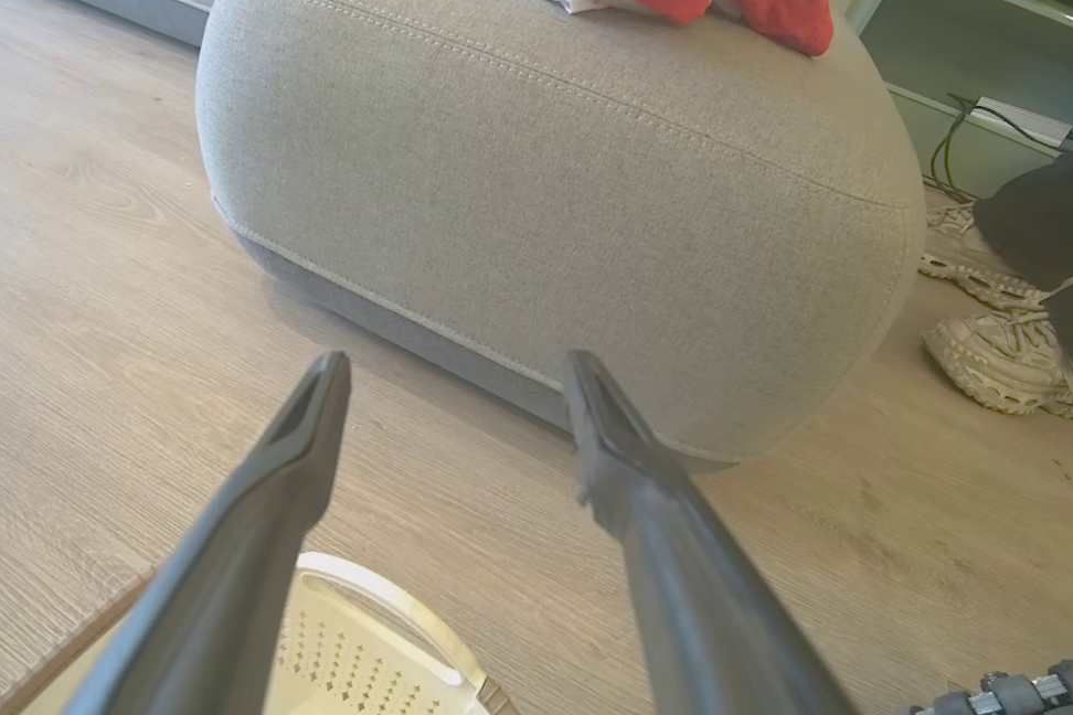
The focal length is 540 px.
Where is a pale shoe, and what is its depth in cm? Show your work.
Position in the image: (998, 352)
Edge pixels: (1016, 412), (1025, 311)
Size in the image = sqrt((1025 - 1016)**2 + (412 - 311)**2) = 101 px
True size ~ 14.5 cm
Depth = focal length * true size / size in the image = 540 * 14.5 / 101 = 77.5 cm
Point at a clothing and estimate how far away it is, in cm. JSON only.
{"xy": [1047, 209], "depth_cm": 82.1}
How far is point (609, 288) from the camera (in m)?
0.379
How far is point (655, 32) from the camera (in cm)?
36.4
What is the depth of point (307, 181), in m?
0.445
